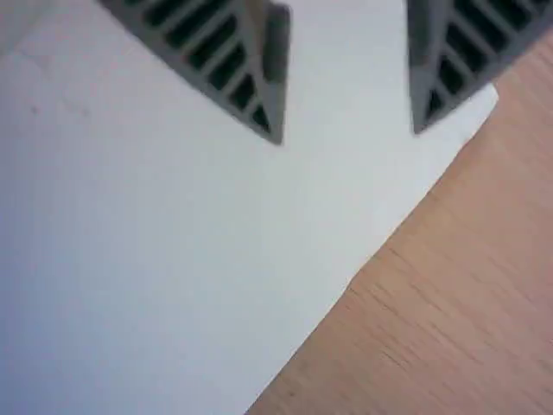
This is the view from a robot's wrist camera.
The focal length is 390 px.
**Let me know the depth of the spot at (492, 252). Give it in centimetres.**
23.6 centimetres

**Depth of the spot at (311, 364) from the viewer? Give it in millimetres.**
236 millimetres

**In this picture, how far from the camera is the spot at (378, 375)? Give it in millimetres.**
236 millimetres

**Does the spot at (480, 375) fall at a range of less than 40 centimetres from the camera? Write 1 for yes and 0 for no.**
1

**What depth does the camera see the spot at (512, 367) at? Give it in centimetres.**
23.4 centimetres

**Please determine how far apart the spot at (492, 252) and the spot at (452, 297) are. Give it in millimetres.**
36 millimetres

